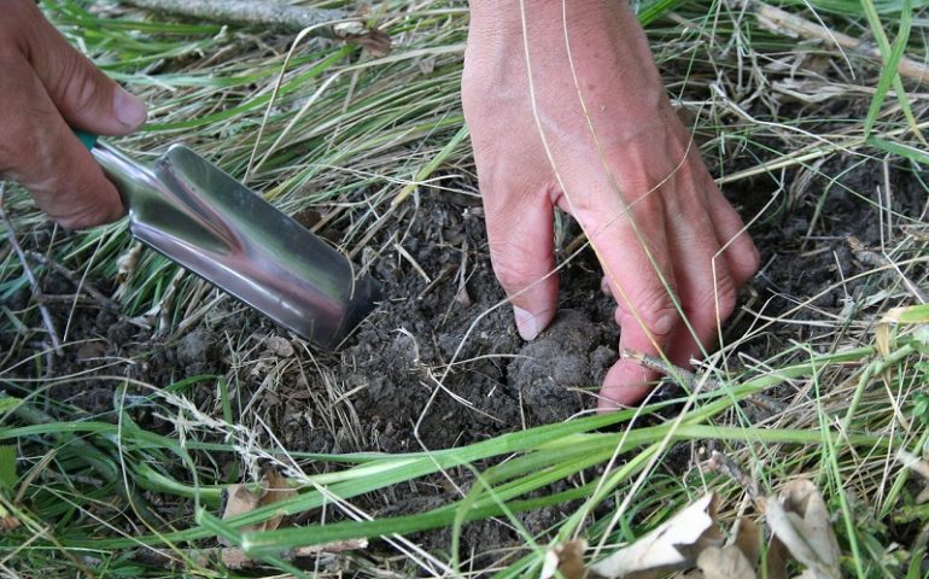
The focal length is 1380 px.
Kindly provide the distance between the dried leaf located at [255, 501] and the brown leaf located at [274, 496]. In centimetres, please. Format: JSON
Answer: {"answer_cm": 0.8}
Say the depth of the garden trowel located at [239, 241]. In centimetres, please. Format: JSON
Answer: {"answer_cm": 64.7}
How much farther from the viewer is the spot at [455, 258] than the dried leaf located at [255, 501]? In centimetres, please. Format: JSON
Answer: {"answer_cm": 11.7}
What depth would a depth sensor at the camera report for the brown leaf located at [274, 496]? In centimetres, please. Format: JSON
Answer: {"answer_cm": 54.5}
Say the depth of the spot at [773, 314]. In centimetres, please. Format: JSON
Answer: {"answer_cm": 61.9}
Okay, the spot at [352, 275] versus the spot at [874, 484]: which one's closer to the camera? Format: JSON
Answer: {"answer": "spot at [874, 484]"}
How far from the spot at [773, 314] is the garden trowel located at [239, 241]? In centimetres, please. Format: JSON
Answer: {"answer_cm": 24.9}
